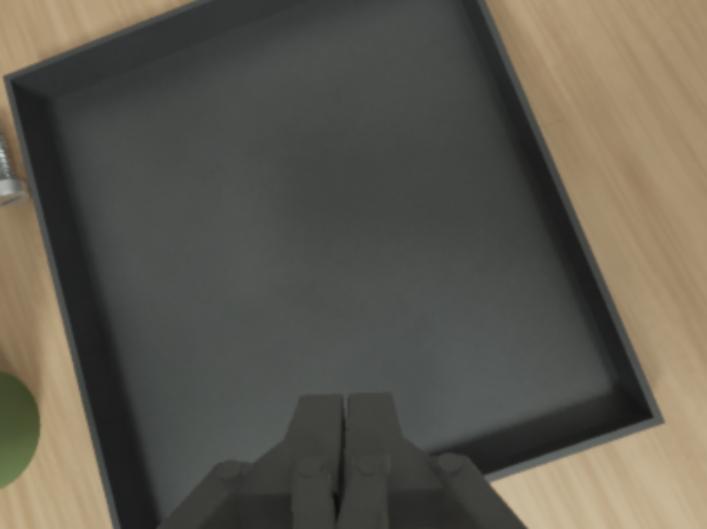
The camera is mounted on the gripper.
Q1. I'd like to know the distance between the bolt at (2, 166) and the tray at (316, 231).
A1. ~142 millimetres.

Q2. How far is point (327, 79) located from point (54, 461)?
A2. ~197 millimetres.

Q3. How far is the bolt at (2, 166) beyond point (686, 285) as seen from the camera?
A3. ~41 millimetres.

Q4. what is distance between point (356, 30) and point (655, 442)
A4. ~206 millimetres.

Q5. Point (11, 522) to point (686, 285), how far?
A5. ~288 millimetres.

Q6. Say the depth of the tray at (316, 231).
A6. ~255 millimetres.

Q7. How far back from the lens is point (11, 522)?
A7. ~255 millimetres.

